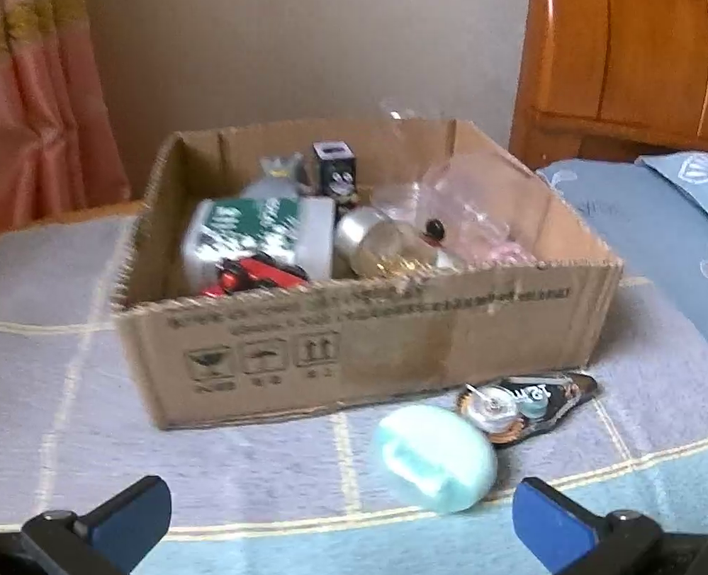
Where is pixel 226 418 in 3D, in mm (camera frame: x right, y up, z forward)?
(-64, -65, 252)

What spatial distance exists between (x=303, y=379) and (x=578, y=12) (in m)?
0.77

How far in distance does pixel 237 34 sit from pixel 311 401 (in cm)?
77.5

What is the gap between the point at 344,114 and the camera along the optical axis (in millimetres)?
943

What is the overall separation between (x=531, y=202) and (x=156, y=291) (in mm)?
245

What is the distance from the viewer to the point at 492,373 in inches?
10.76

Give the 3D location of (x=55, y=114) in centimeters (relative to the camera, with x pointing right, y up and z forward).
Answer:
(-36.3, 22.6, 55.5)

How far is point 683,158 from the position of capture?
755 mm

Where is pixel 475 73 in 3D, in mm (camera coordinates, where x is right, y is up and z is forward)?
(230, 411, 930)

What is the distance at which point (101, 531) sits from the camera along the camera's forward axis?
0.09 m

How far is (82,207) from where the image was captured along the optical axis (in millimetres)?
670

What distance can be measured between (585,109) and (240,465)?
80.2 centimetres

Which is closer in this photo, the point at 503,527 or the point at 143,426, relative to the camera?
the point at 503,527

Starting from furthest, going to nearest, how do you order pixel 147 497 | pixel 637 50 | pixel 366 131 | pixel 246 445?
pixel 637 50
pixel 366 131
pixel 246 445
pixel 147 497

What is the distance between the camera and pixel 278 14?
816mm

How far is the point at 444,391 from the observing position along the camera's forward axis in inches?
10.84

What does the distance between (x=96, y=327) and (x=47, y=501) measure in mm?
130

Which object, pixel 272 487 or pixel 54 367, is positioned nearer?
pixel 272 487

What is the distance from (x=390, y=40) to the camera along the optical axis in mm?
875

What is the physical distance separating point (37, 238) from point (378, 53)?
0.69 meters

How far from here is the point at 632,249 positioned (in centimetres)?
62.6

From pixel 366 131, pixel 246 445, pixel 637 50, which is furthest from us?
pixel 637 50

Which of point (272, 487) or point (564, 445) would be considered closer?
point (272, 487)
